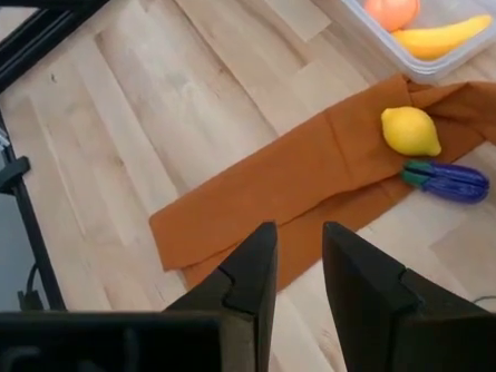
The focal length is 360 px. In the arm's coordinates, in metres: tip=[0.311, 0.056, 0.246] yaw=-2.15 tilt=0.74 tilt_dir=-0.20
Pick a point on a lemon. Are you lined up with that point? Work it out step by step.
Lemon: at (408, 123)
Going straight down, the gripper lands at: (370, 276)
Gap right in the picture ≈ 0.049 m
Gap up in the picture ≈ 0.136 m
Picture right, in the arm's axes = (cos(yaw), sin(yaw)) = (cos(-2.15), sin(-2.15)) = (-0.547, -0.837)
Picture up, in the arm's axes = (-sin(yaw), cos(yaw)) = (0.837, -0.547)
Move = gap right × picture right + gap up × picture up = 0.049 × (-0.547, -0.837) + 0.136 × (0.837, -0.547) = (0.087, -0.115) m
New position = tip + move = (0.311, 0.056) + (0.087, -0.115) = (0.398, -0.059) m
Length of the move = √(0.087² + (-0.115)²) = 0.144 m
Lined up (within 0.02 m)? 0.144 ≥ 0.02, so no
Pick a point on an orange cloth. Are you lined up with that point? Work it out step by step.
Orange cloth: at (321, 177)
Going straight down, the gripper lands at: (370, 276)
Gap right in the picture ≈ -0.039 m
Gap up in the picture ≈ 0.099 m
Picture right, in the arm's axes = (cos(yaw), sin(yaw)) = (cos(-2.15), sin(-2.15)) = (-0.547, -0.837)
Picture up, in the arm's axes = (-sin(yaw), cos(yaw)) = (0.837, -0.547)
Move = gap right × picture right + gap up × picture up = -0.039 × (-0.547, -0.837) + 0.099 × (0.837, -0.547) = (0.104, -0.022) m
New position = tip + move = (0.311, 0.056) + (0.104, -0.022) = (0.415, 0.034) m
Length of the move = √(0.104² + (-0.022)²) = 0.106 m
Lined up (within 0.02 m)? 0.106 ≥ 0.02, so no
